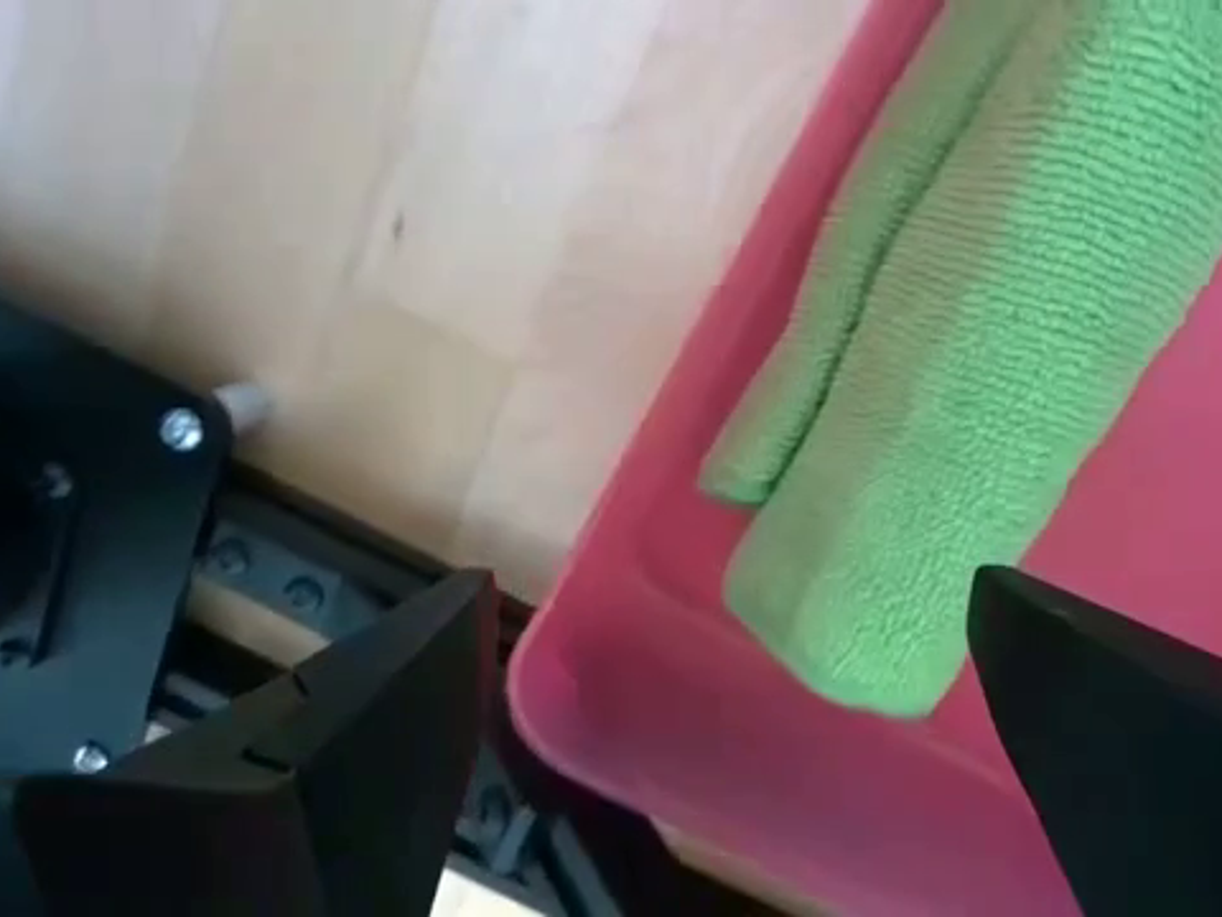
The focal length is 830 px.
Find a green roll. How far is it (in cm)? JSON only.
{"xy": [1022, 332], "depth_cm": 12.6}
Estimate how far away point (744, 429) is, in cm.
15.7
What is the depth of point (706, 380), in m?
0.18
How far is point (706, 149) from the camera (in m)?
0.18
